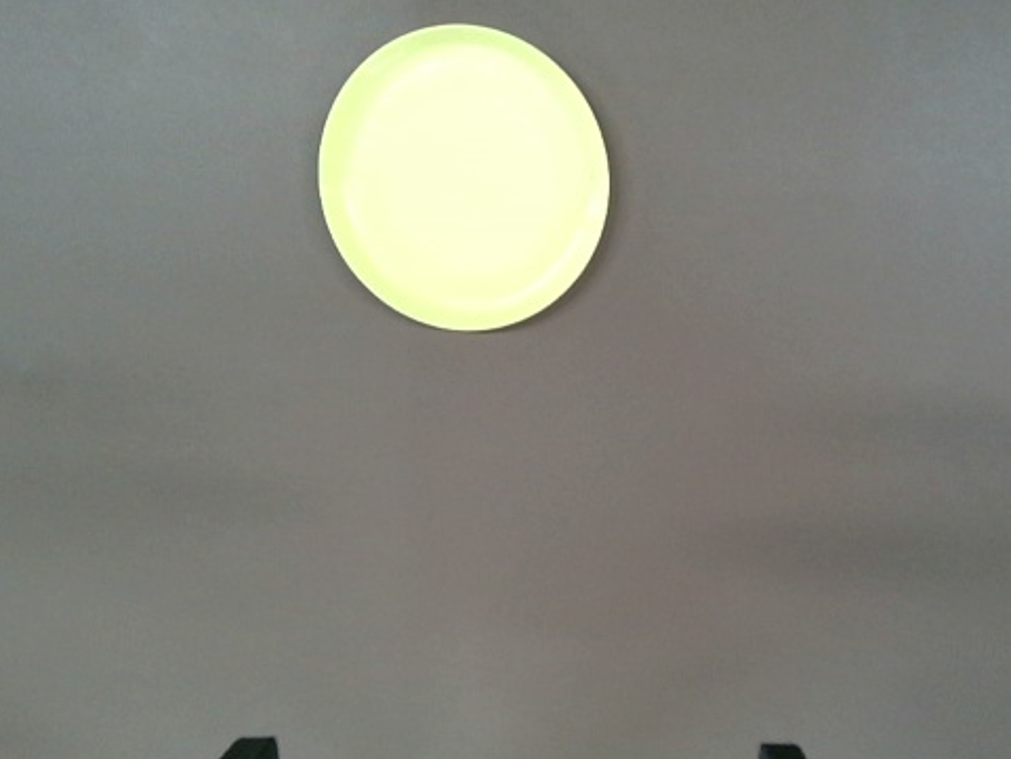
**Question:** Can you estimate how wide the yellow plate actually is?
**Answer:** 18.4 centimeters

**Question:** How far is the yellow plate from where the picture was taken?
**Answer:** 52.0 centimeters

